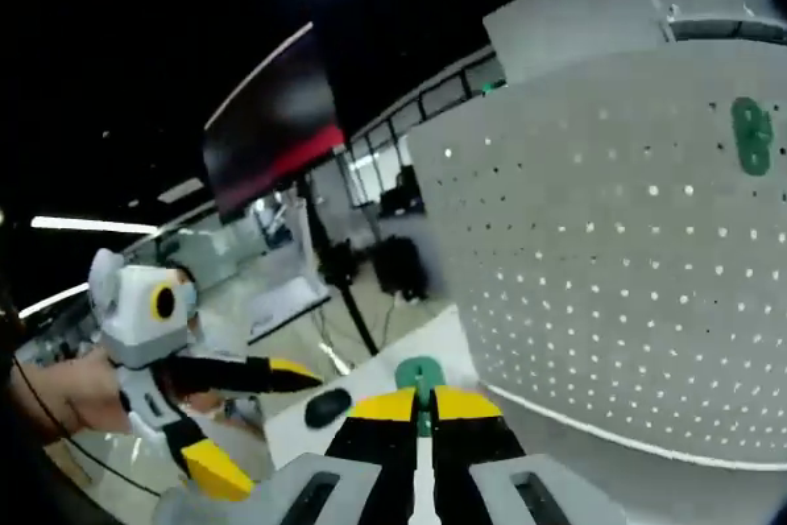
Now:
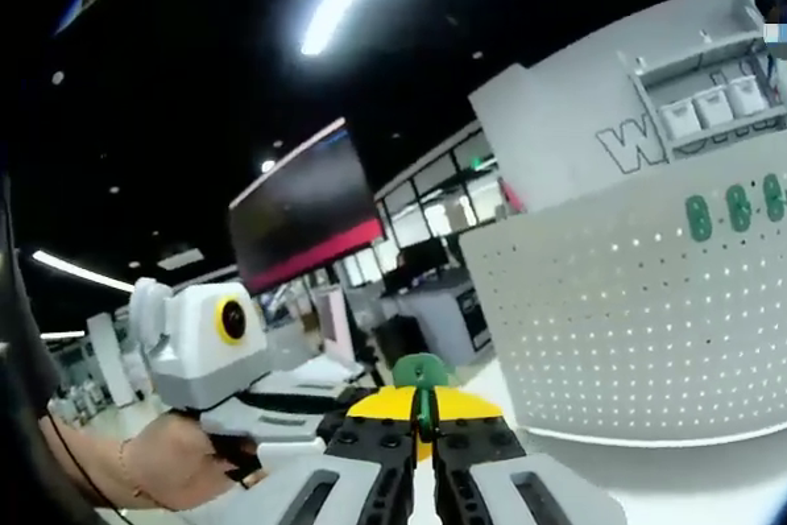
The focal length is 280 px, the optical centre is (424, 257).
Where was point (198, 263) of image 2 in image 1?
[197, 192]
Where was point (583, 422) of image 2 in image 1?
[550, 394]
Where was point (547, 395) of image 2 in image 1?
[509, 351]
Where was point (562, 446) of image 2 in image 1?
[524, 415]
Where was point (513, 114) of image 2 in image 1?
[528, 40]
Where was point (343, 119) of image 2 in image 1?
[310, 25]
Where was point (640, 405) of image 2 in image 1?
[624, 394]
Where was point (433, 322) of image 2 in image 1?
[427, 245]
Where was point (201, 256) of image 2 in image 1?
[200, 185]
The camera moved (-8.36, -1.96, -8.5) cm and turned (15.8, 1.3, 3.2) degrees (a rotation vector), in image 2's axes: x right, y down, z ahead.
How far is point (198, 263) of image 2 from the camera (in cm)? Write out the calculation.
In image 1: (197, 192)
Lens distortion: too large to triangulate
Depth by eye: about 448.1 cm
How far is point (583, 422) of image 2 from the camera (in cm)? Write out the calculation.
In image 1: (550, 394)
Lens distortion: too large to triangulate
Depth by eye: about 32.3 cm
